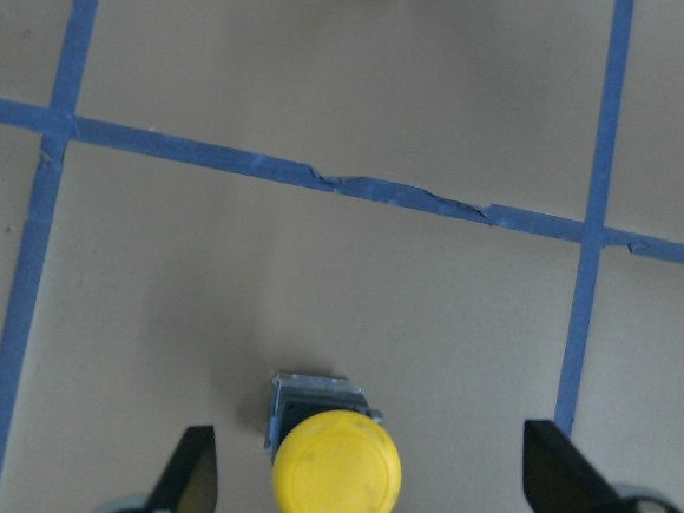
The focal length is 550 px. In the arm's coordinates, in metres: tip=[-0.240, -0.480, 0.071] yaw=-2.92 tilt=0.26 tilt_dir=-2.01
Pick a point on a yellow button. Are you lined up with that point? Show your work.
Yellow button: at (335, 468)
Where the gripper would land: (363, 436)
Offset right in the image ≈ -0.008 m
Offset up in the image ≈ -0.009 m
Image right, in the arm's axes = (cos(yaw), sin(yaw)) = (cos(-2.92), sin(-2.92)) = (-0.976, -0.220)
Image up, in the arm's axes = (-sin(yaw), cos(yaw)) = (0.220, -0.976)
Move = offset right * image right + offset up * image up = -0.008 * (-0.976, -0.220) + (-0.009) * (0.220, -0.976) = (0.006, 0.011) m
Target = tip + move = (-0.240, -0.480) + (0.006, 0.011) = (-0.234, -0.469) m
Distance to move = sqrt(0.006^2 + 0.011^2) = 0.013 m
Lined up (within 0.02 m)? 0.013 < 0.02, so yes
